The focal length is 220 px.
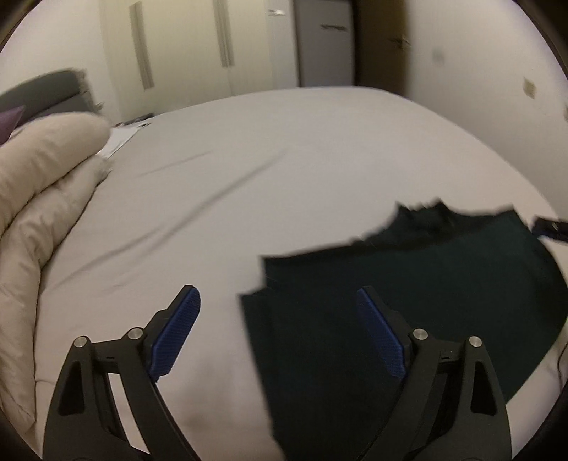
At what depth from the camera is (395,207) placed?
1.108 ft

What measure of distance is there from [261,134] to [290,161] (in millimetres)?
185

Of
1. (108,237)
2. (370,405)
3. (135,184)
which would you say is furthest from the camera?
(135,184)

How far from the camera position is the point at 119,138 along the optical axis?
0.754 meters

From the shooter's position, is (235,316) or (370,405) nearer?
(370,405)

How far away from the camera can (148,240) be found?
304mm

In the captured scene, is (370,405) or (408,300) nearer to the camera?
(370,405)

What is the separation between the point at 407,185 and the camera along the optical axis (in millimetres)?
383

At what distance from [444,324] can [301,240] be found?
21.6cm

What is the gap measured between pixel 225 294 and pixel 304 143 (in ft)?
1.383

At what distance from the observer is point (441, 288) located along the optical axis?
0.218 meters

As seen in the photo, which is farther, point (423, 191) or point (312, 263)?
point (423, 191)

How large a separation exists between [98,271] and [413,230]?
506 mm

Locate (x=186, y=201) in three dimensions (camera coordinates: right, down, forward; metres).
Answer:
(-0.175, -0.070, 0.365)

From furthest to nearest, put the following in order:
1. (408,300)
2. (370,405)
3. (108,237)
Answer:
(108,237), (408,300), (370,405)

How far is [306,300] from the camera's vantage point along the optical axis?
0.223 m

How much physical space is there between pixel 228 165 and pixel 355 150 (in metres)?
0.303

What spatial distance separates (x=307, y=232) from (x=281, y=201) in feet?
0.264

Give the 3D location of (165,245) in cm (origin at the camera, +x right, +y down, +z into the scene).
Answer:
(-17.9, 0.7, 29.8)

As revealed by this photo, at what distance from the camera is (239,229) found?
1.033 ft

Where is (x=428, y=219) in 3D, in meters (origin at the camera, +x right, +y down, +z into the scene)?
(0.237, -0.034, 0.299)

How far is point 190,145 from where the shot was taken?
55.8cm

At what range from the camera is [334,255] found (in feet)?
0.877
